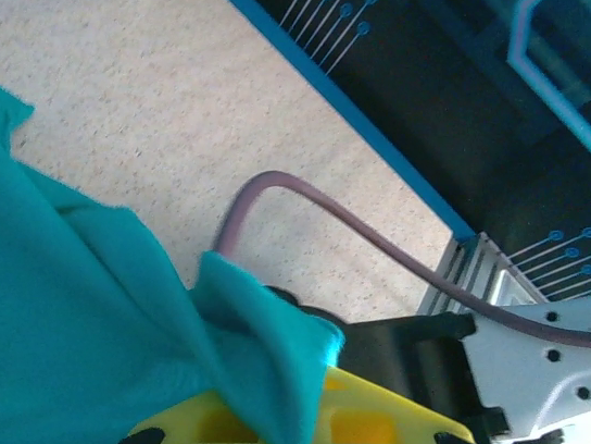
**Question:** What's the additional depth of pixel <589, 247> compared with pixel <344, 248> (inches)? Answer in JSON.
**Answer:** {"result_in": 3.9}

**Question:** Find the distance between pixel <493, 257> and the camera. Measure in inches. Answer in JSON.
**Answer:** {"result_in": 26.8}

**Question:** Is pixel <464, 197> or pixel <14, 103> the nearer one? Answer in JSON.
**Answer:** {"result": "pixel <14, 103>"}

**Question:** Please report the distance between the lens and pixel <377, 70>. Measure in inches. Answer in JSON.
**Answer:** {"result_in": 25.6}

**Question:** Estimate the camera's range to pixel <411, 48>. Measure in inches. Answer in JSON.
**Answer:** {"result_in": 23.9}

